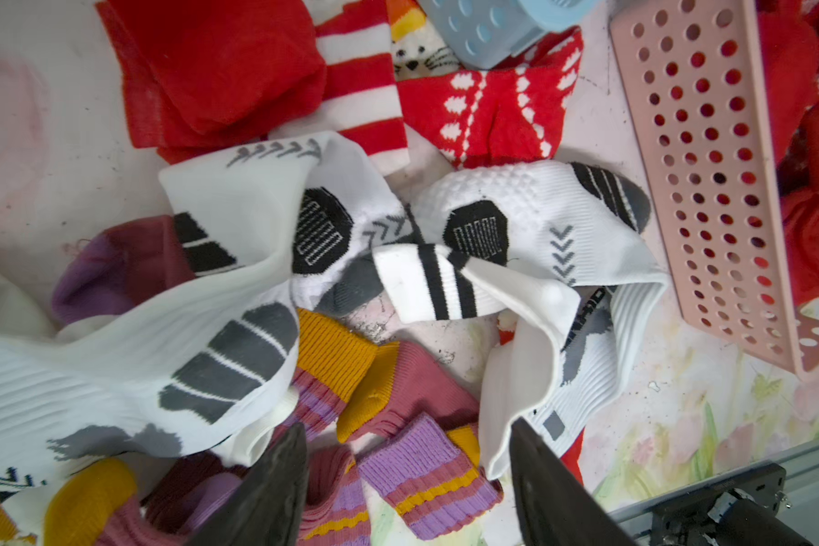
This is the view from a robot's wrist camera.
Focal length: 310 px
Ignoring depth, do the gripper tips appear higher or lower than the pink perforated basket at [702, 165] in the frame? Lower.
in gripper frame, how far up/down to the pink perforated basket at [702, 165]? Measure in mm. 50 millimetres up.
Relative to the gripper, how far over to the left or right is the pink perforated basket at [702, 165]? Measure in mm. 203 millimetres right.
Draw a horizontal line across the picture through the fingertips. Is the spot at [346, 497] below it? Yes.
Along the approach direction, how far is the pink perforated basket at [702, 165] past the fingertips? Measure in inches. Roughly 6.1 inches.
